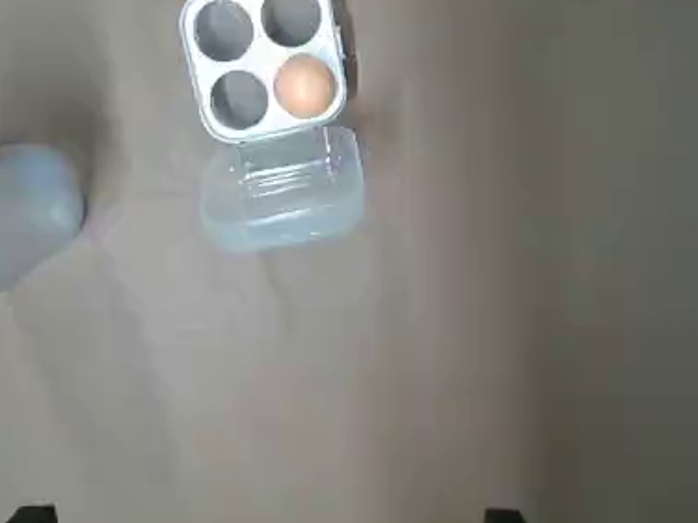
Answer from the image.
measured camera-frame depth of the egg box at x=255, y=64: 497 millimeters
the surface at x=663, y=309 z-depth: 576 millimeters
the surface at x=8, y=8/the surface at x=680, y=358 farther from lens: the surface at x=680, y=358
